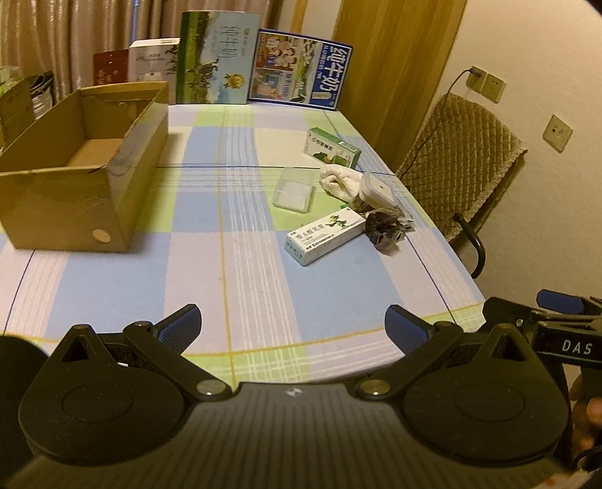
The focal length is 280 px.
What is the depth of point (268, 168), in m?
0.524
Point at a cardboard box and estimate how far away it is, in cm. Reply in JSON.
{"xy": [76, 175], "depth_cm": 22.3}
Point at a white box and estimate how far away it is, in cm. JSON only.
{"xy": [310, 242], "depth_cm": 36.2}
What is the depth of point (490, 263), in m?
0.815
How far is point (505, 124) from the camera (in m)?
0.685
